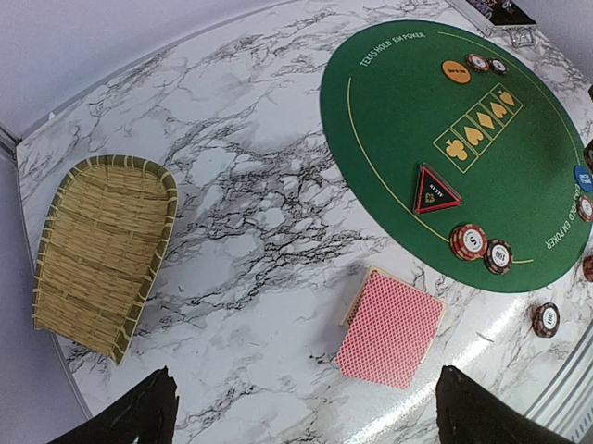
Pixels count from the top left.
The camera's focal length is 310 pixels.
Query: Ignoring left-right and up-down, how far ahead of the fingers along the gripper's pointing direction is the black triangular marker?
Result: About 10.4 in
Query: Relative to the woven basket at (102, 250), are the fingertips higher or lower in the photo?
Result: Lower
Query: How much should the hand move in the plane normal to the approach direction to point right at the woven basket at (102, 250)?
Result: Left by 8.8 in; down by 2.3 in
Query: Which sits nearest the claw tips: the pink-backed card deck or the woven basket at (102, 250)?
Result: The pink-backed card deck
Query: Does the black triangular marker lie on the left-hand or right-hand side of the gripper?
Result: Right
